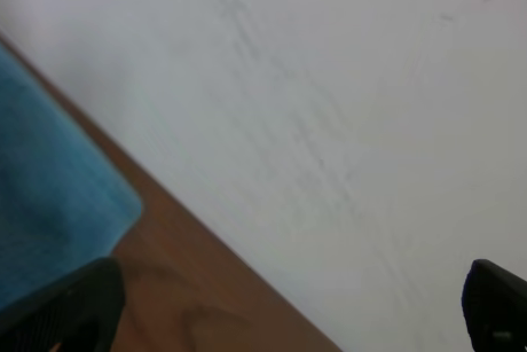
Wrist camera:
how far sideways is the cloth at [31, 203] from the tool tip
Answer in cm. Left 12.1 cm
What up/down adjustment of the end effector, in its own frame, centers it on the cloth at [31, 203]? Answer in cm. Down 2.8 cm
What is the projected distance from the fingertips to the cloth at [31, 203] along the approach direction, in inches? Approx. 2.9 in
